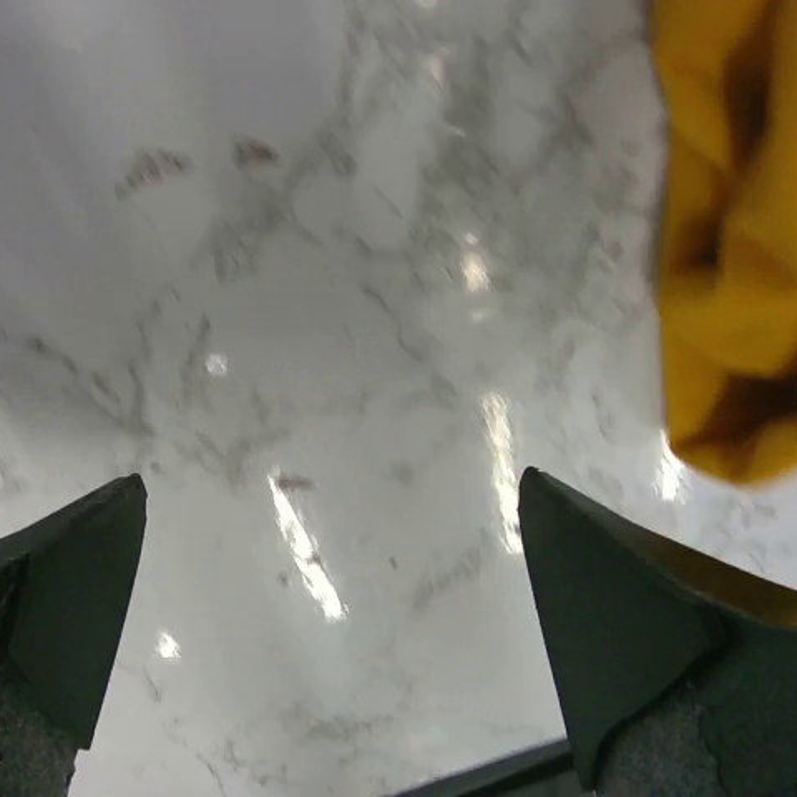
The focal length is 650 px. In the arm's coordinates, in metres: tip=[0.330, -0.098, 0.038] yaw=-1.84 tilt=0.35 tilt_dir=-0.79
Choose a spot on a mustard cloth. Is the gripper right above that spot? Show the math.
Mustard cloth: at (756, 73)
Spot straight below the gripper: (311, 417)
Gap right in the picture ≈ 0.083 m
Gap up in the picture ≈ 0.082 m
Picture right, in the arm's axes = (cos(yaw), sin(yaw)) = (cos(-1.84), sin(-1.84)) = (-0.266, -0.964)
Picture up, in the arm's axes = (-sin(yaw), cos(yaw)) = (0.964, -0.266)
Move = gap right × picture right + gap up × picture up = 0.083 × (-0.266, -0.964) + 0.082 × (0.964, -0.266) = (0.057, -0.102) m
Target = tip + move = (0.330, -0.098) + (0.057, -0.102) = (0.387, -0.200) m
Length of the move = √(0.057² + (-0.102)²) = 0.117 m
Lined up (within 0.02 m)? 0.117 ≥ 0.02, so no
